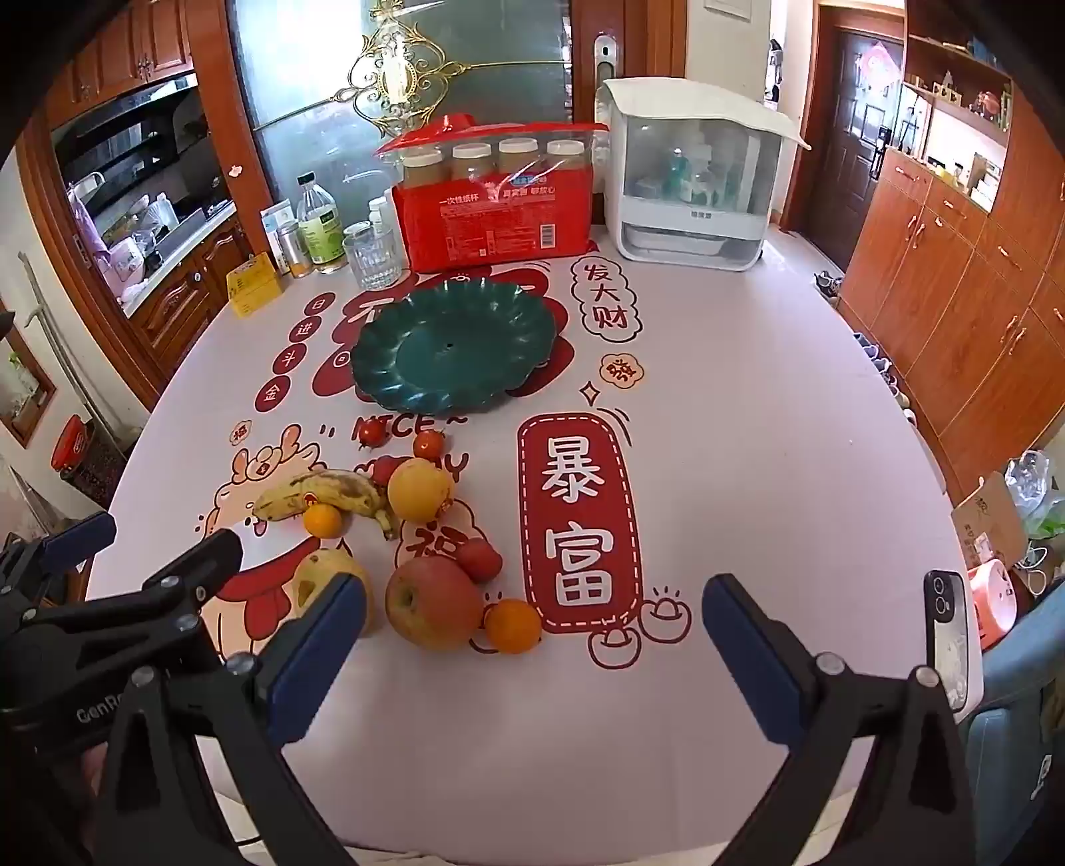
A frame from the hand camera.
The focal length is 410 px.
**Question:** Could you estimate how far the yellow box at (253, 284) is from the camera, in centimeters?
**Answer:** approximately 55.5 centimeters

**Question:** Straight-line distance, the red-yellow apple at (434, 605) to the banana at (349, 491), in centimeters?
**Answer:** approximately 14.1 centimeters

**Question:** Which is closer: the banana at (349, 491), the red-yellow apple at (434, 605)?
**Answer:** the red-yellow apple

